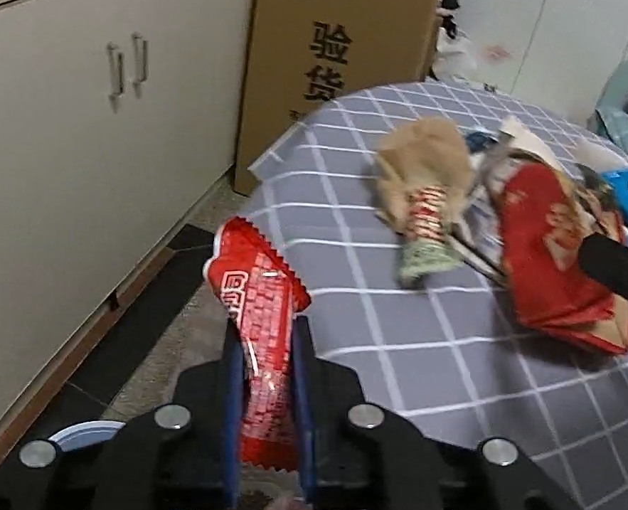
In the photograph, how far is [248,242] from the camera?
0.131 m

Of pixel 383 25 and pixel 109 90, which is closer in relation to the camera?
pixel 109 90

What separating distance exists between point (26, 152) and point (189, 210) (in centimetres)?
69.0

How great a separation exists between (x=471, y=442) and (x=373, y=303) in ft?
0.273

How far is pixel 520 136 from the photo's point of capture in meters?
0.303

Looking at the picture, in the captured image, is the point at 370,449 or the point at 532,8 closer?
the point at 370,449

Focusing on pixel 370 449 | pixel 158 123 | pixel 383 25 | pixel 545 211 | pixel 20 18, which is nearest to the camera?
pixel 370 449

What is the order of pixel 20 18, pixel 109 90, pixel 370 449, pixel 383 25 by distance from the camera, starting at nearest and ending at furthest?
pixel 370 449, pixel 20 18, pixel 109 90, pixel 383 25

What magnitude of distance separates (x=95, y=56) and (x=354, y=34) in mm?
651

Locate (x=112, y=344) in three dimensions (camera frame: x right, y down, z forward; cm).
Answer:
(-46.3, 21.6, 92.7)

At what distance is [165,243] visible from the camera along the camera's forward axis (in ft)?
3.714

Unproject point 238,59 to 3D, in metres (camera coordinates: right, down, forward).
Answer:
(-0.196, -0.528, 1.087)

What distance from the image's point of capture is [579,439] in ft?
0.569

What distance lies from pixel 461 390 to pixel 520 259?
0.084 meters

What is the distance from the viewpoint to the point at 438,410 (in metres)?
0.176

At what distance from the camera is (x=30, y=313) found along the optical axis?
66.1 centimetres

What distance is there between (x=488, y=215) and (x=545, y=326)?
94 millimetres

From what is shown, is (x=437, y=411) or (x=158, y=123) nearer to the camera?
(x=437, y=411)

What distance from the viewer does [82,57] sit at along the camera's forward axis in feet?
1.818

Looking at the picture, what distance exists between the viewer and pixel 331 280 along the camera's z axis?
8.65 inches

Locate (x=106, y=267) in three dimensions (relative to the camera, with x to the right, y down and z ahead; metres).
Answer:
(-0.446, 0.033, 0.871)

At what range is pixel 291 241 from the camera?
0.235m

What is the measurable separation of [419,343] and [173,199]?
0.975 meters
